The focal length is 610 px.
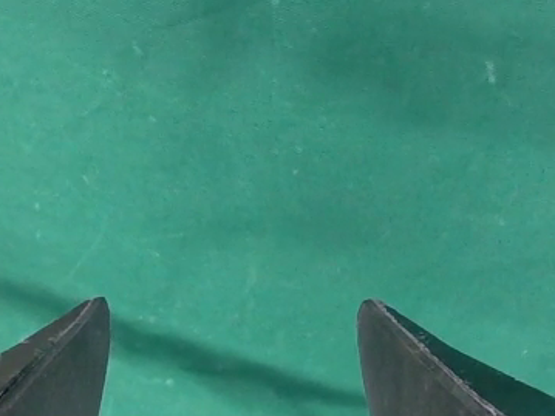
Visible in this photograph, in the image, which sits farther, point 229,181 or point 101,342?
point 229,181

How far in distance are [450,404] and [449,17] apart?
12.4 centimetres

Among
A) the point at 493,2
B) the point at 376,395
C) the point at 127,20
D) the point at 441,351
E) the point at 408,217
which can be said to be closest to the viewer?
the point at 441,351

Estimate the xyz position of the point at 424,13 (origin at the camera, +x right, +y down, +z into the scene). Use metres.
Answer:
(0.041, -0.055, 0.177)

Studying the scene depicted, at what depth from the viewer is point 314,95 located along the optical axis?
0.20 m

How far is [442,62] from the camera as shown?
184 millimetres

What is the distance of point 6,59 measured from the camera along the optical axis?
0.21m

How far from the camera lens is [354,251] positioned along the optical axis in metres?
0.23

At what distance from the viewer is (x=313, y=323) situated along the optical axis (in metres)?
0.26

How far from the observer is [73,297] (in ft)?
0.89

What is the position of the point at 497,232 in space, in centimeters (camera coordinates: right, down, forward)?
(7.5, 0.9, 21.4)

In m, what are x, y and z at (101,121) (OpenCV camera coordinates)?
(-0.063, -0.031, 0.216)

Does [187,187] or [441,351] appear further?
[187,187]

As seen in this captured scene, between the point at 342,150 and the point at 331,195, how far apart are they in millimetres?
18

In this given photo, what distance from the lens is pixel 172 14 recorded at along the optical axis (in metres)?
0.19

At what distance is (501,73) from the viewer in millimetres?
183

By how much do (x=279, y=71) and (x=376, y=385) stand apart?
0.347 ft

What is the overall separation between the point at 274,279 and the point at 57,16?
0.12m

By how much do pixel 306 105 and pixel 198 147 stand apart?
0.139ft

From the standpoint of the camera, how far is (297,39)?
0.19 meters

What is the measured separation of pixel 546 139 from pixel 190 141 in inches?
4.54

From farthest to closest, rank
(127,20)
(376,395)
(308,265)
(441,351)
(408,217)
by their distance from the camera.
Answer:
(308,265) > (408,217) > (127,20) > (376,395) > (441,351)

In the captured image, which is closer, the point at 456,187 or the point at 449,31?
the point at 449,31
